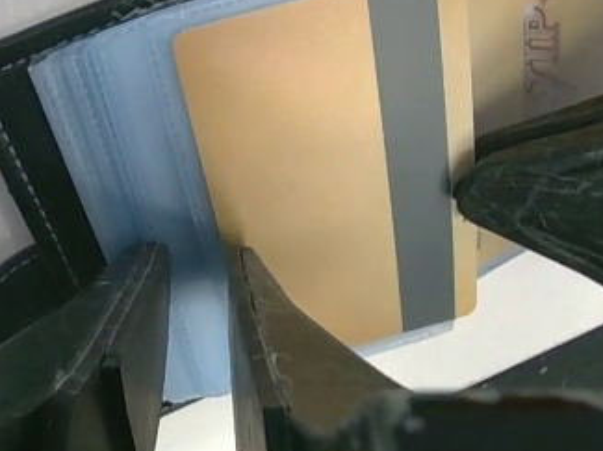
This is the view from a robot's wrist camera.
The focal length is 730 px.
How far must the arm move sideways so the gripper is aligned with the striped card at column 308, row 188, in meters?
0.024 meters right.

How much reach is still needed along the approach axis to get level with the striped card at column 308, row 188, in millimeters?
10 millimeters.

